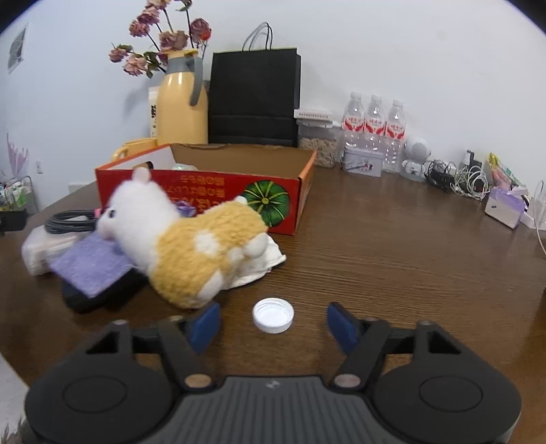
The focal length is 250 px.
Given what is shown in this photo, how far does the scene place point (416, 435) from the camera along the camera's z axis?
0.111 ft

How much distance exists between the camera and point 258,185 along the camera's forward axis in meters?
0.277

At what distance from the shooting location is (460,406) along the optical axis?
1.47 inches

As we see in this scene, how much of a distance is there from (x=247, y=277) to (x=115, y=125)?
1042mm

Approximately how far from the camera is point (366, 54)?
1.817ft

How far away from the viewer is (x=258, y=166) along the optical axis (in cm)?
49.5

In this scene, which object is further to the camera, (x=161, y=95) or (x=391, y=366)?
(x=161, y=95)

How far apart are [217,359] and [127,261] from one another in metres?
0.107

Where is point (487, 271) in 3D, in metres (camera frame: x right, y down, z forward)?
(0.290, 0.034, 0.253)

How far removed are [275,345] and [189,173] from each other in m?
0.222

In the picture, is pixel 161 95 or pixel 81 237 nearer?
pixel 81 237

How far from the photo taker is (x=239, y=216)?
0.192 metres

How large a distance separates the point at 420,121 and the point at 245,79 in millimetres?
535

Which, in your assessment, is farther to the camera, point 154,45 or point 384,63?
point 154,45

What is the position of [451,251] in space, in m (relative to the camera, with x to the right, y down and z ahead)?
(0.251, 0.006, 0.295)

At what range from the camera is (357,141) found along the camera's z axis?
0.653 m

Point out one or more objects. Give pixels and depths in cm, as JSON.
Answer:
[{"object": "red cardboard box", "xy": [212, 195], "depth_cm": 29.6}, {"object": "purple cloth", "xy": [90, 260], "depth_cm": 18.1}, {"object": "white bottle cap", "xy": [273, 314], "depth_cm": 18.1}, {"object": "plush alpaca", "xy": [184, 236], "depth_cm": 16.5}]

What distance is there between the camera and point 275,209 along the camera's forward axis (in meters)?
0.287
